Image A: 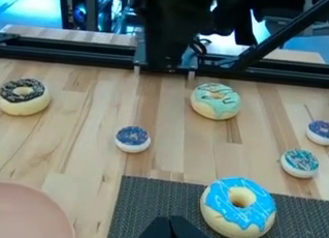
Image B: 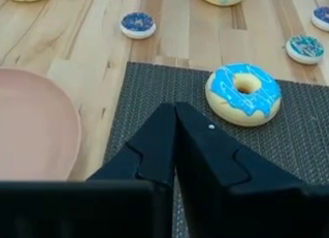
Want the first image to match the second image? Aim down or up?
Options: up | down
down
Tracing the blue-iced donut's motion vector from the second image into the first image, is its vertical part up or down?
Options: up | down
down
